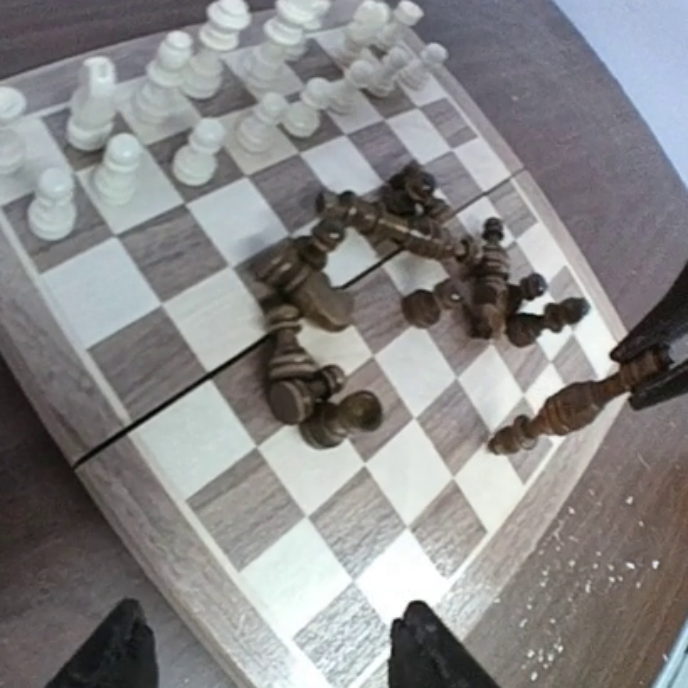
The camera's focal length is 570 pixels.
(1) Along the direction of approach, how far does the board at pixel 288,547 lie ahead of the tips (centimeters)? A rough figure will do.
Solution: About 7 cm, forward only.
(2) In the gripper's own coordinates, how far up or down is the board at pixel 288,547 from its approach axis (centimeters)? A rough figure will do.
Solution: It's 5 cm down in the gripper's frame.
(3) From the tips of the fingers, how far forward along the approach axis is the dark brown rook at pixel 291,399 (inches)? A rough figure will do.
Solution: That'd be 4 in.
